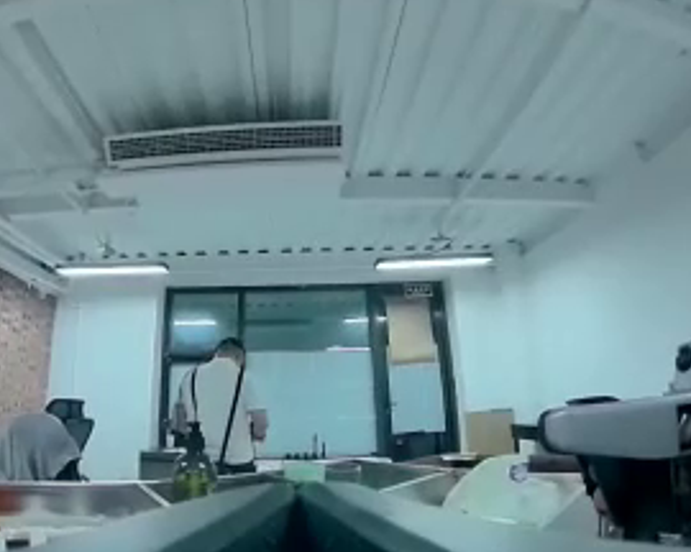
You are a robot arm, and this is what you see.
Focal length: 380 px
Q1. Is pixel 628,267 nearer to the point the photo was taken from than pixel 461,328? (Y/N)
A1. Y

Q2. Give me the depth of pixel 272,330. I need it in m.
A2. By my estimate, pixel 272,330 is 5.80 m from the camera.

Q3. camera to pixel 354,320 distance pls
I need it in m.
A3. Pixel 354,320 sits 5.95 m from the camera.

Q4. Could you figure out which of pixel 239,461 and pixel 252,157 is farther away?
A4. Between pixel 239,461 and pixel 252,157, the one lying at greater depth is pixel 252,157.

Q5. Pixel 331,302 — depth (m)?
A5. Along the camera's viewing axis, pixel 331,302 is 5.99 m out.

